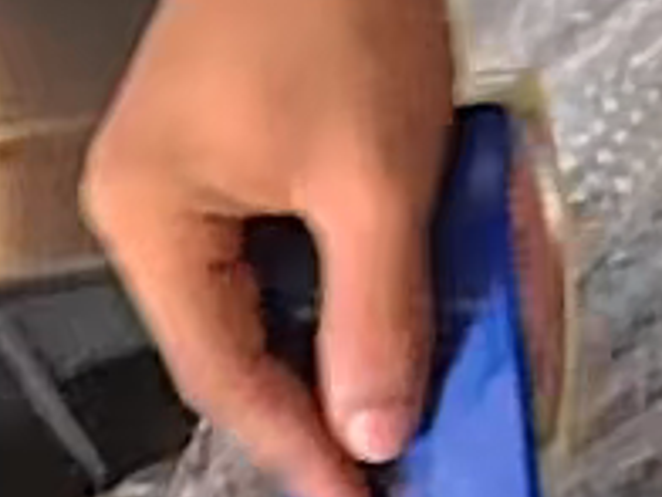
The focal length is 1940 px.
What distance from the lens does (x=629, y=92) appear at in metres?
0.636

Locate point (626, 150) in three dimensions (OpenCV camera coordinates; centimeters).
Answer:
(9.6, -3.2, 62.7)

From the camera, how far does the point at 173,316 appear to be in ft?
1.390

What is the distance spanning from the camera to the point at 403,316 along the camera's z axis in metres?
0.416

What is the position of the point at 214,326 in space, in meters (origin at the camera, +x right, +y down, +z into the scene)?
(-0.025, 0.017, 0.426)

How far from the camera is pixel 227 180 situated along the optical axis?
0.417 meters

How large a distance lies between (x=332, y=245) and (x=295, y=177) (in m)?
0.016

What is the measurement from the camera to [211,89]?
1.378ft

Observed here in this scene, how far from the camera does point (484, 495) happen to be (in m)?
0.435

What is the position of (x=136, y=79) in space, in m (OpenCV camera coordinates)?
(-0.041, -0.036, 0.425)

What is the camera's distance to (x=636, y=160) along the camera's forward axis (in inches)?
24.64

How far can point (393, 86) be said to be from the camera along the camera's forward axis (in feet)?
1.377

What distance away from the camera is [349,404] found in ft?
1.382

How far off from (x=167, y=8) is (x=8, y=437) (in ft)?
0.764

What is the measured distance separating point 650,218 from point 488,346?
18.8 centimetres

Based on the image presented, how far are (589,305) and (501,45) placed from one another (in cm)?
8.3
